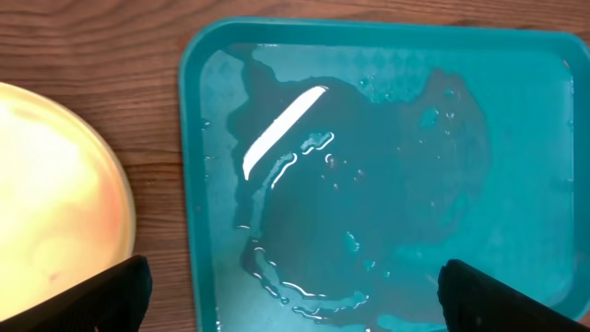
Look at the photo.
<question>Tell me the along-axis distance from the gripper's tips to the turquoise tray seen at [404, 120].
1. 19.4 cm 2. 11.1 cm 3. 33.7 cm</question>
<answer>1</answer>
<question>Please say if the turquoise tray is on the left or right of the tool.
1. left 2. right</question>
<answer>2</answer>
